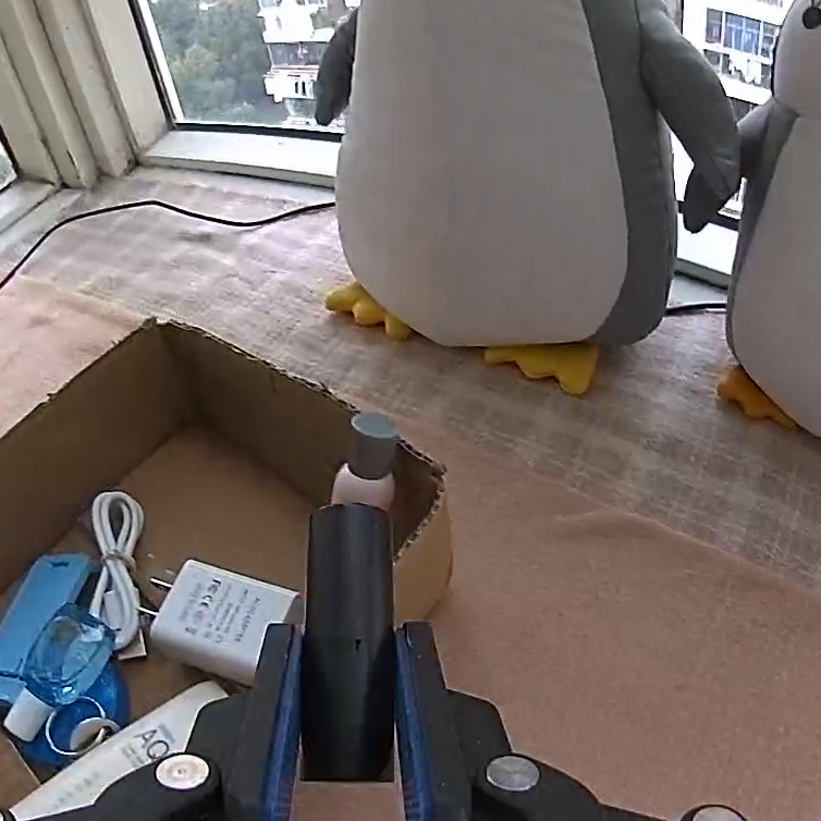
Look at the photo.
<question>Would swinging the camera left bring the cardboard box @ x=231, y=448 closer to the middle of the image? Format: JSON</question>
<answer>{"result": "yes"}</answer>
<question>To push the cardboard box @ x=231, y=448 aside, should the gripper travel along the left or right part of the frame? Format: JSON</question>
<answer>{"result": "left"}</answer>
